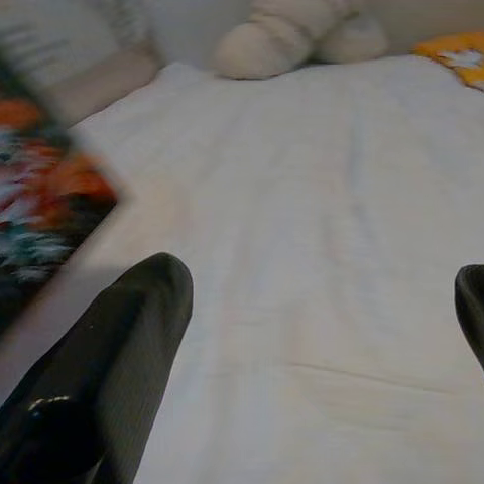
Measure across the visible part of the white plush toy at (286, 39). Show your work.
Physical span: about 38.4 cm
Endpoints: (223, 39), (385, 39)
Span in the image = 385 - 223 = 162 px
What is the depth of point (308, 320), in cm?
26.8
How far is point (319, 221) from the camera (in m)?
0.37
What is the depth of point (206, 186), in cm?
44.0
